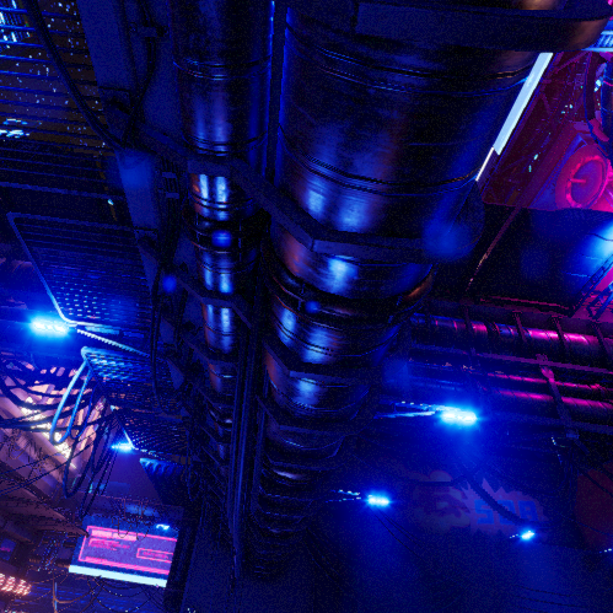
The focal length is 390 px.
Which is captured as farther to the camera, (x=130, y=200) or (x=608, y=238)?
(x=608, y=238)

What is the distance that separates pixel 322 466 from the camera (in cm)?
690

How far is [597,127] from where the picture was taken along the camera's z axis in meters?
12.4

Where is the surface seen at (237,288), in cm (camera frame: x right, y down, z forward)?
(-92, -25, 508)

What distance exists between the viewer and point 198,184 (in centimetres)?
388

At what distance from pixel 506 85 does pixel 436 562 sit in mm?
25003

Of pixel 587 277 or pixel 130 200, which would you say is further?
pixel 587 277

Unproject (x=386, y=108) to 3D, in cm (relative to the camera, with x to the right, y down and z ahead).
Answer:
(48, -121, 237)

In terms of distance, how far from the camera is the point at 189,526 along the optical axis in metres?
20.5

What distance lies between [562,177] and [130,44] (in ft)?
95.7

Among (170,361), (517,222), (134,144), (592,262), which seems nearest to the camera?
(134,144)

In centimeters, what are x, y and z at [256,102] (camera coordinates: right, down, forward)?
(-45, -181, 334)

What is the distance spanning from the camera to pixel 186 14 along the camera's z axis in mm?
2714

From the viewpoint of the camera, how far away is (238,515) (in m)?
6.18

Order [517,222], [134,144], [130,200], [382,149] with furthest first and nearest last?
[517,222], [130,200], [134,144], [382,149]

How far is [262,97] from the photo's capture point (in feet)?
11.1

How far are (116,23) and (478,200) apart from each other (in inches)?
150

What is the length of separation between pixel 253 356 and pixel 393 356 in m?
1.66

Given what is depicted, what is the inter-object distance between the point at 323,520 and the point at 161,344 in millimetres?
13929

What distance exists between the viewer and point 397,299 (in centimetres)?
384

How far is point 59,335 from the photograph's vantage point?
1303 centimetres

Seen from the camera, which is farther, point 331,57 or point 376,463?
point 376,463

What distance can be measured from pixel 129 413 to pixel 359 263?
34.6 feet
